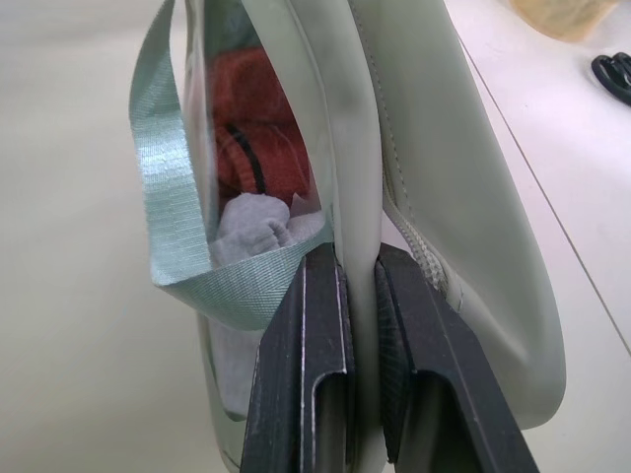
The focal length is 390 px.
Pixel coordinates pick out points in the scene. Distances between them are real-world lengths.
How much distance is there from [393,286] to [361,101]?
0.042 meters

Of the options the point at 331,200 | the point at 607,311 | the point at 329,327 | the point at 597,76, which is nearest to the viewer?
the point at 329,327

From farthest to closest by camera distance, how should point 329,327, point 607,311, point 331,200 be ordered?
point 607,311, point 331,200, point 329,327

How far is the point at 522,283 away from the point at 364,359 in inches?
1.80

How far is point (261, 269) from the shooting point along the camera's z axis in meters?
0.104

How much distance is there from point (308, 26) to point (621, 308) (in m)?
0.312

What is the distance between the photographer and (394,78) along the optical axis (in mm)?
100

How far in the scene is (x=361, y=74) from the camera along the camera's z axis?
86 mm

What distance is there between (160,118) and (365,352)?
0.390 ft

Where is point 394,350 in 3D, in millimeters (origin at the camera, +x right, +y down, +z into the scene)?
(14, 19, 63)

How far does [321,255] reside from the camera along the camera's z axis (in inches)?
3.08

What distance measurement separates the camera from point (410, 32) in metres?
0.100

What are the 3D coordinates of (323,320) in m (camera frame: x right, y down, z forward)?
(0.002, 0.014, 0.064)

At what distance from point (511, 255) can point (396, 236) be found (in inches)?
1.09

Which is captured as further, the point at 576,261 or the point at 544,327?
the point at 576,261

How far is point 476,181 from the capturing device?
99mm

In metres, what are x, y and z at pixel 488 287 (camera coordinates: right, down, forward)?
(0.043, 0.012, 0.092)

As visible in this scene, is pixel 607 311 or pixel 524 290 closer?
pixel 524 290

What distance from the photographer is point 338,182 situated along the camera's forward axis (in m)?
0.083

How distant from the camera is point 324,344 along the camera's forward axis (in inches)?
2.40

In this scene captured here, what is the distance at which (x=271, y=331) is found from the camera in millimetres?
65

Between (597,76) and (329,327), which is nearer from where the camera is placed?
(329,327)

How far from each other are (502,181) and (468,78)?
29 mm
